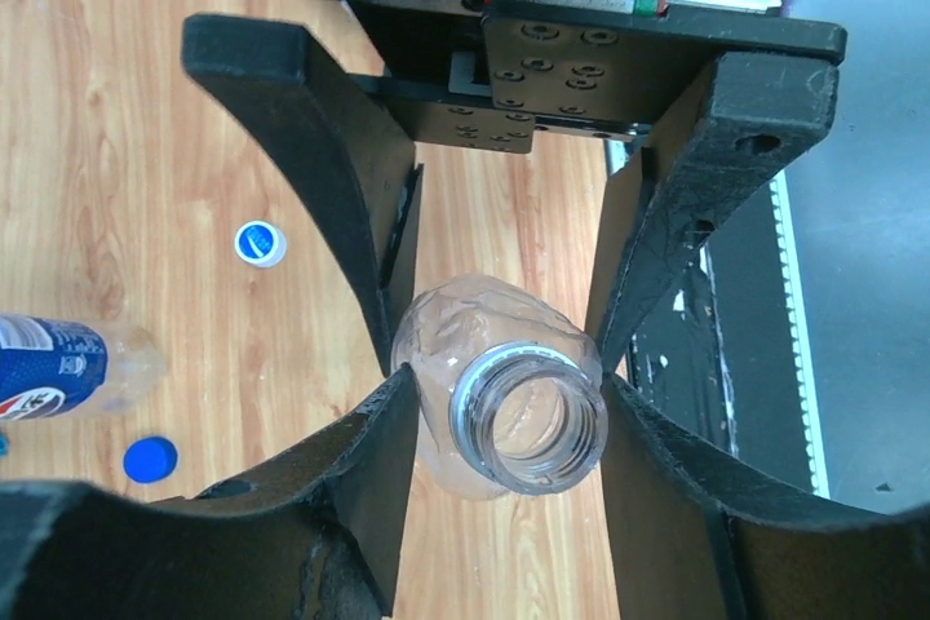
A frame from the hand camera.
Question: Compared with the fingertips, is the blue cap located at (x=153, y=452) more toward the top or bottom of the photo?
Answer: Bottom

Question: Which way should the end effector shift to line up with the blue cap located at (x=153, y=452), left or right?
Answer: Left

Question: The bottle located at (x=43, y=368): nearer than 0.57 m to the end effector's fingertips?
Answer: Yes

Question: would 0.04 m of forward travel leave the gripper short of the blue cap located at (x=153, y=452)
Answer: Yes

